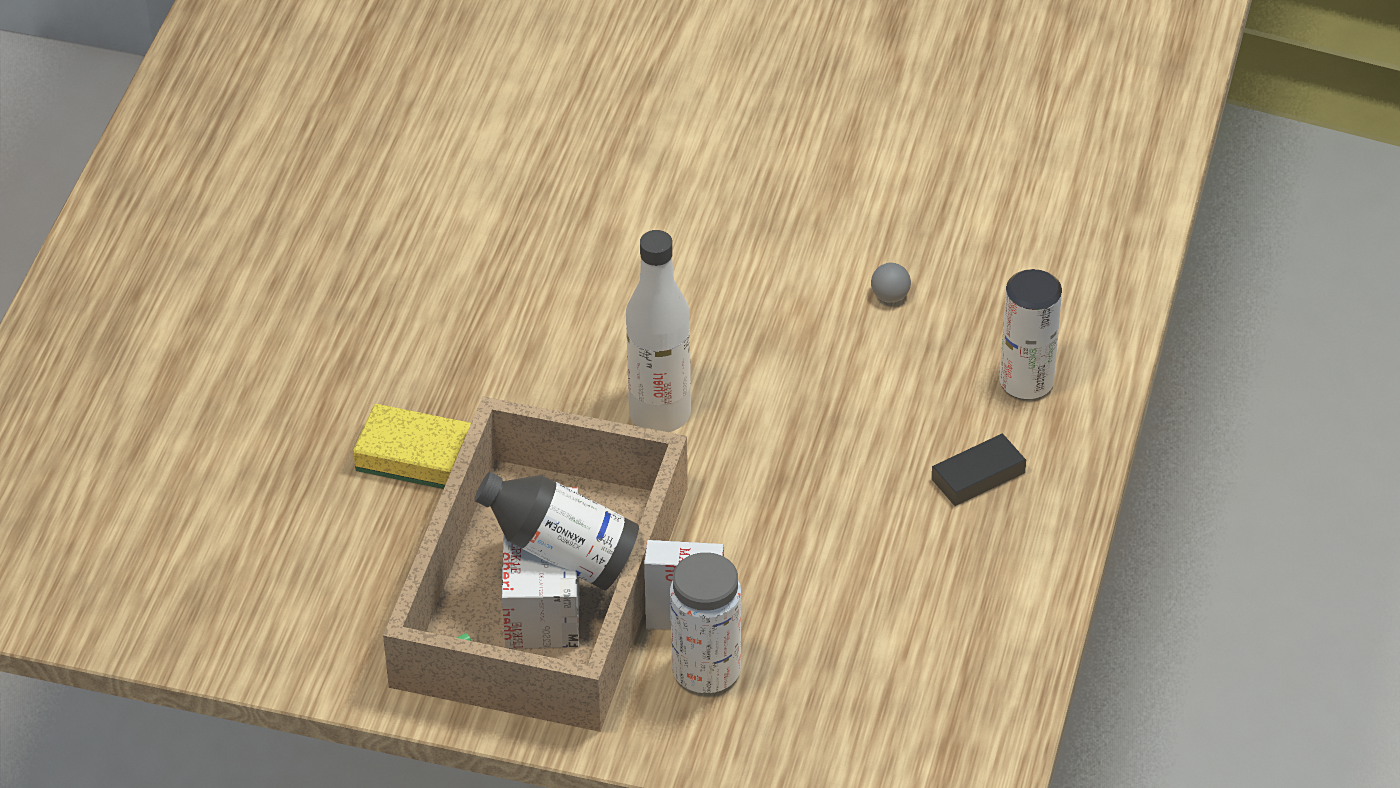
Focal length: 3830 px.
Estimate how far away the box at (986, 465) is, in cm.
378.5
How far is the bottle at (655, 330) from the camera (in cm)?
358.7
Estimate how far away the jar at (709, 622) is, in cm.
338.6
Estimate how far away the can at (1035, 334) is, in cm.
361.7
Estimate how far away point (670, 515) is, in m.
3.571
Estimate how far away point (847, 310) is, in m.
3.790
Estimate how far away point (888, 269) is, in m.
3.773
